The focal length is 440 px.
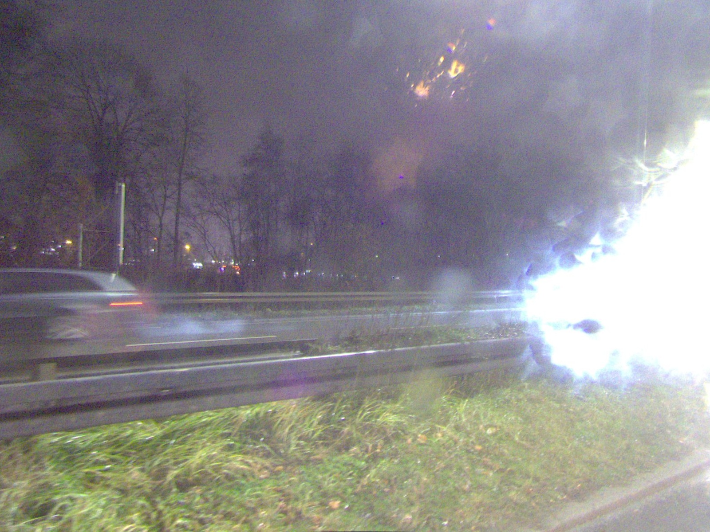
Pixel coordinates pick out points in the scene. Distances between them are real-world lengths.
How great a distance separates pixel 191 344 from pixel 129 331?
2.09 meters

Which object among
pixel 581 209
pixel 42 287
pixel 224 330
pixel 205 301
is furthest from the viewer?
pixel 581 209

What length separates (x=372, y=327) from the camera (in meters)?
4.06

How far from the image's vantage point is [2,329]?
8.17 m

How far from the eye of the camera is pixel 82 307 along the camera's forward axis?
29.0ft

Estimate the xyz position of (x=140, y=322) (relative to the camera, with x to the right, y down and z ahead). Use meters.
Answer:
(-4.59, 1.15, 9.41)

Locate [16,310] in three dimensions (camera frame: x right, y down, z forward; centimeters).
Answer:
(-633, 80, 828)

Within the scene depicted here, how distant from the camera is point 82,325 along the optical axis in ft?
29.0

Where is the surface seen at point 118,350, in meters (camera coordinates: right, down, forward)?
(-4.90, 1.67, 9.15)

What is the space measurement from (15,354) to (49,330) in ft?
2.19

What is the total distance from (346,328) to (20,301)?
740cm

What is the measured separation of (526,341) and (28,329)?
8882mm

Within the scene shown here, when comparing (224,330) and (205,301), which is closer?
(224,330)

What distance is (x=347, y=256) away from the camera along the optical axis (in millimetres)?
23086

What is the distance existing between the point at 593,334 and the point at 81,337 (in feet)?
30.1

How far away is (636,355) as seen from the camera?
19.9ft

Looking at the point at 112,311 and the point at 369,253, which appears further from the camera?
the point at 369,253

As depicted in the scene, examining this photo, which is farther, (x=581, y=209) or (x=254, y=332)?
(x=581, y=209)

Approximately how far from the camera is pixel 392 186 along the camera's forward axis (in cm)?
4968

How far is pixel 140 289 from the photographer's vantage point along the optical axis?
9459mm

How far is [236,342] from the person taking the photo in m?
8.49

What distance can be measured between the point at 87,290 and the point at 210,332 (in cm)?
257

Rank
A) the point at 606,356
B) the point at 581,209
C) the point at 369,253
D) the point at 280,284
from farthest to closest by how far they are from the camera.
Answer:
the point at 581,209, the point at 369,253, the point at 280,284, the point at 606,356
